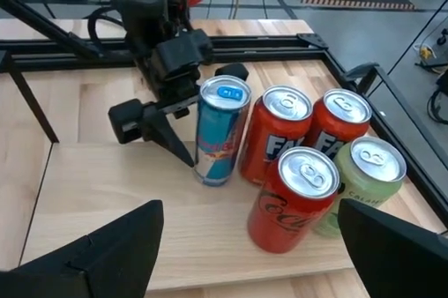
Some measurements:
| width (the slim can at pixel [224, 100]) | 0.048 m |
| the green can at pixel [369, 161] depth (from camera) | 0.266 m |
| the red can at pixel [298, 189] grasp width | 0.059 m |
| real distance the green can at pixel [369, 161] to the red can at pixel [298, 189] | 0.083 m |
